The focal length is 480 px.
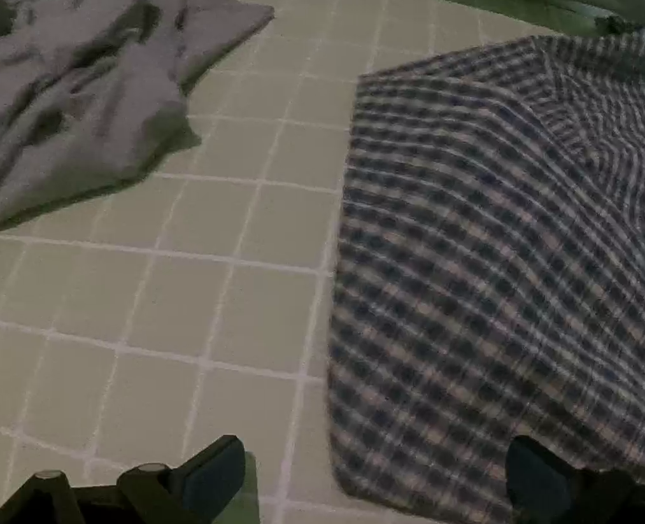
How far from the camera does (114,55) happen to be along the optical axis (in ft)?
0.86

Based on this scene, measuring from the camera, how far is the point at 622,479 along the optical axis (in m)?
0.08

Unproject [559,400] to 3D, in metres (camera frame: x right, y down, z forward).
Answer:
(0.081, 0.046, 0.142)

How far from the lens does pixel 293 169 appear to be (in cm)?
23.3

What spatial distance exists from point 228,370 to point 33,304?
0.10m

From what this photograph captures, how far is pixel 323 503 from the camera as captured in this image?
0.15 m

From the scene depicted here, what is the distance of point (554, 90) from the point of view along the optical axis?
0.27 metres

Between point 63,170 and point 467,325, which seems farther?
point 63,170

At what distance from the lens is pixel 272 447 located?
15.9cm

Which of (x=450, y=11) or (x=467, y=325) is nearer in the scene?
(x=467, y=325)

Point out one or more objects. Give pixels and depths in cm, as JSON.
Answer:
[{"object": "crumpled grey garment", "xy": [33, 102], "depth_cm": 23.7}]

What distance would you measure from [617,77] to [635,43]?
0.03 metres

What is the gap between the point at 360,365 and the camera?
0.16m

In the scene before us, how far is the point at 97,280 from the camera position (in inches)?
7.80

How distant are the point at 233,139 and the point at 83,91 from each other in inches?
3.94

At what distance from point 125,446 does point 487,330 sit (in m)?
0.14

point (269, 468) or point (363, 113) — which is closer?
point (269, 468)

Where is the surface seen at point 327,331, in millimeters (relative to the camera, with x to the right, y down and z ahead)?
(2, 27, 185)
